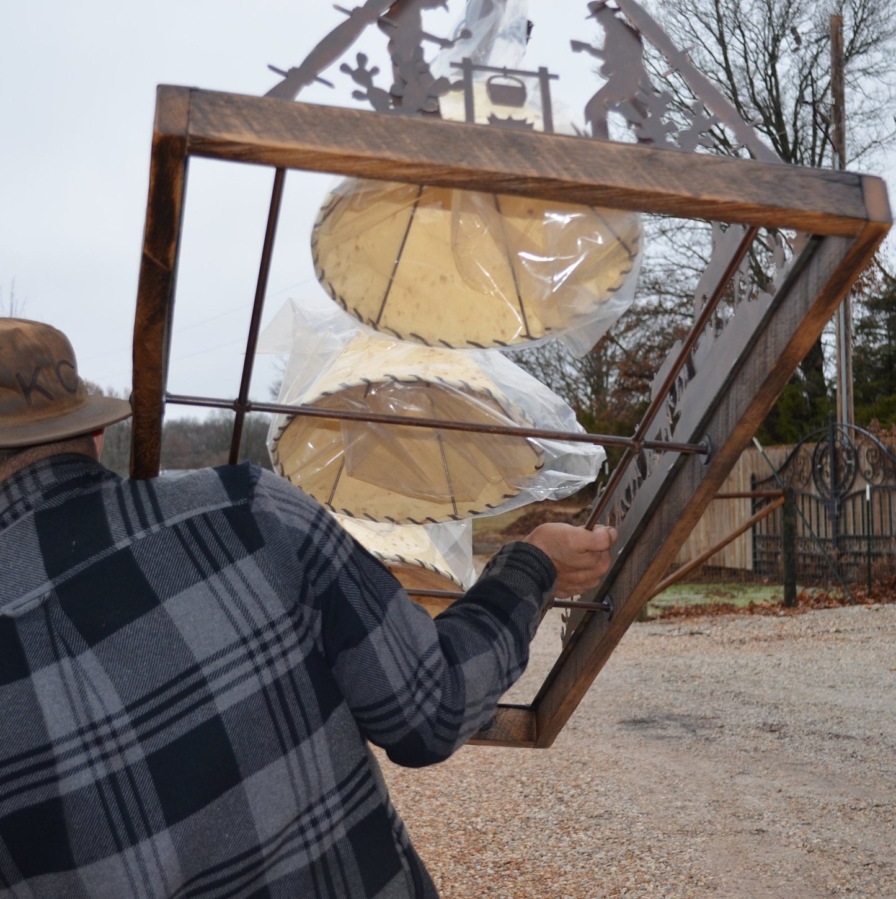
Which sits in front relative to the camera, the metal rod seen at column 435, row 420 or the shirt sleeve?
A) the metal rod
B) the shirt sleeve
B)
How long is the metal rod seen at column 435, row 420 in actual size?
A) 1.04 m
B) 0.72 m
B)
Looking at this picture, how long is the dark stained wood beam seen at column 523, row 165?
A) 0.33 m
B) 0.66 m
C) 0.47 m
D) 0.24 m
B)
